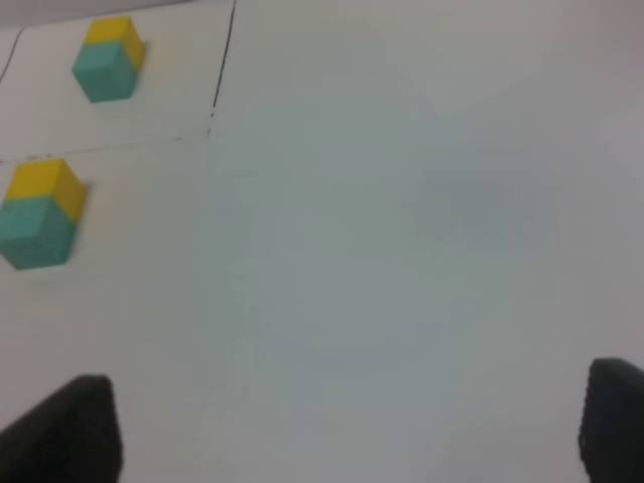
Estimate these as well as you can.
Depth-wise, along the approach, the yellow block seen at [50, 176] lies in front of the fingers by 38 centimetres.
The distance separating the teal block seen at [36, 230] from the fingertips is 40 centimetres.
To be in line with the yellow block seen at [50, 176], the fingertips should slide 21 centimetres left.
